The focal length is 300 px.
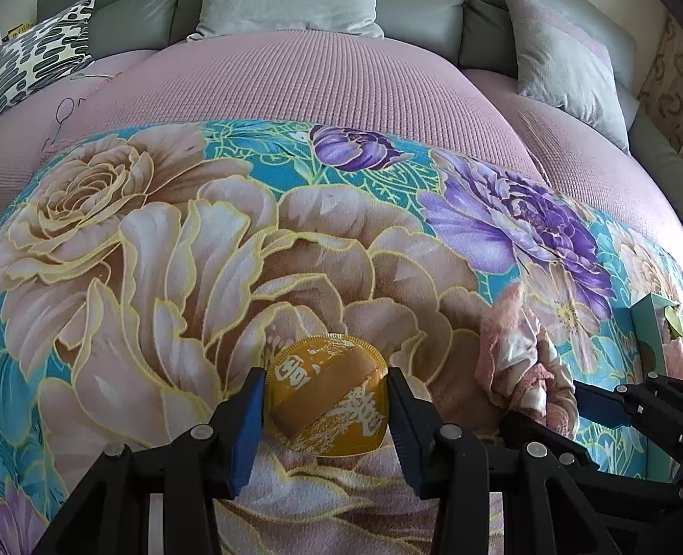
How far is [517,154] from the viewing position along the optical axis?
0.323 meters

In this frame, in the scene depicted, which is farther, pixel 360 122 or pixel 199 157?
pixel 360 122

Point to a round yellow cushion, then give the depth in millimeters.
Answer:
(329, 393), 104 millimeters

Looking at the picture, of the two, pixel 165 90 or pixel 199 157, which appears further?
pixel 165 90

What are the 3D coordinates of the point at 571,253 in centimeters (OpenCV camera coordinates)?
(20.2, -2.5, 20.8)

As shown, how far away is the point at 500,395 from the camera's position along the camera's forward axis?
12.8cm

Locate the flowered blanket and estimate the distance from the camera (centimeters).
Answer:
(176, 266), 14.6 centimeters

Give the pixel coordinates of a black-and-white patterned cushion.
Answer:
(39, 55)

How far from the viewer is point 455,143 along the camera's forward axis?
0.289m

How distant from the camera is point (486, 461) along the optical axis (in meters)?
0.061

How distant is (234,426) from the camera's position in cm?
7.7

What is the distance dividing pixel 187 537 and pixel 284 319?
0.361 feet

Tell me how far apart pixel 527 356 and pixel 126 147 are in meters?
0.335

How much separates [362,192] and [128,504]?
20.2cm

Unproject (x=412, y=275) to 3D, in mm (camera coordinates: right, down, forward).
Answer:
(40, -1, 169)

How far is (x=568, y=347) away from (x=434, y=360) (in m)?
0.111

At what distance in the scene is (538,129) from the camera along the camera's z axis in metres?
0.404

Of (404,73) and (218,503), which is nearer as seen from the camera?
(218,503)

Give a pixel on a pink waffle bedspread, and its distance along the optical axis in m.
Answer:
(304, 75), 0.314 m

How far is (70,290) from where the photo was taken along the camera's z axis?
123mm

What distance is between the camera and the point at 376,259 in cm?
17.1
